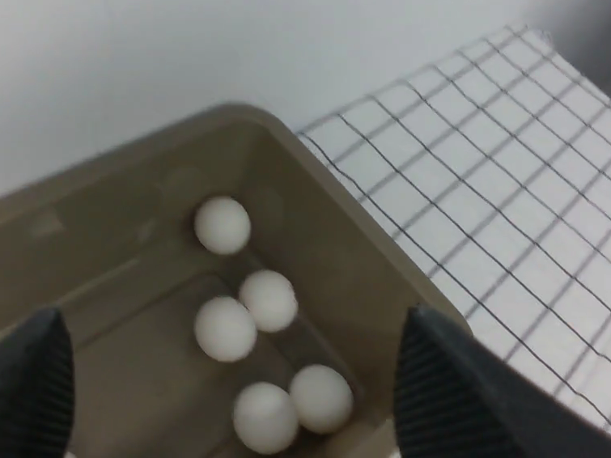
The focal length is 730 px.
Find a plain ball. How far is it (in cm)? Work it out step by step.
Position in the image: (266, 424)
Endpoints: (234, 428), (293, 408)
Apparent size = √((293 - 234)² + (428 - 408)²) = 62 px
Real size ≈ 4.1 cm
Depth = focal length · real size / apparent size = 730 · 4.1 / 62 = 48.3 cm
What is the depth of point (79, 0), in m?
0.347
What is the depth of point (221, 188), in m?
0.550
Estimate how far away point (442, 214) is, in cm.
66.5
